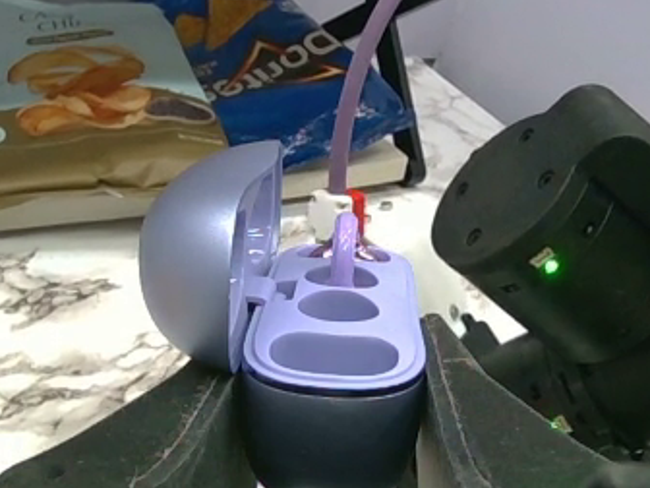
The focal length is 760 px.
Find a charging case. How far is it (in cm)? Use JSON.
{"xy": [325, 355], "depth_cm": 11.2}
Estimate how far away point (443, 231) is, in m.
0.239
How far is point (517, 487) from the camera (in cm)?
7.1
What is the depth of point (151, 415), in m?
0.095
